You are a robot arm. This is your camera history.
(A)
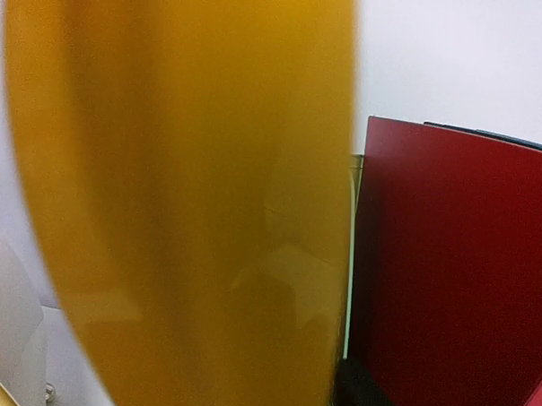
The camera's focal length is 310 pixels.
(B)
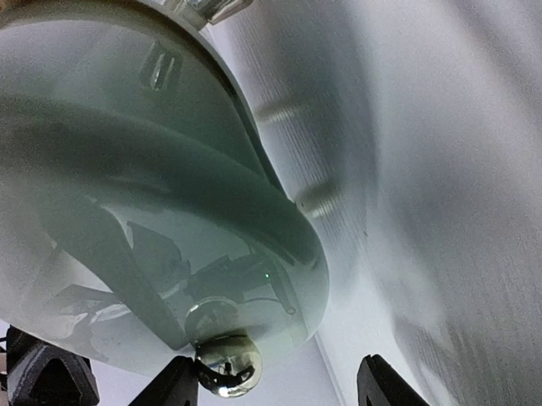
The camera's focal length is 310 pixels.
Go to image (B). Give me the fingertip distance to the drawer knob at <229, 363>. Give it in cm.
I estimate 1.8 centimeters.
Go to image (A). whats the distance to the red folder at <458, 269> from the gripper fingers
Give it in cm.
About 7.5 centimeters from the red folder at <458, 269>.
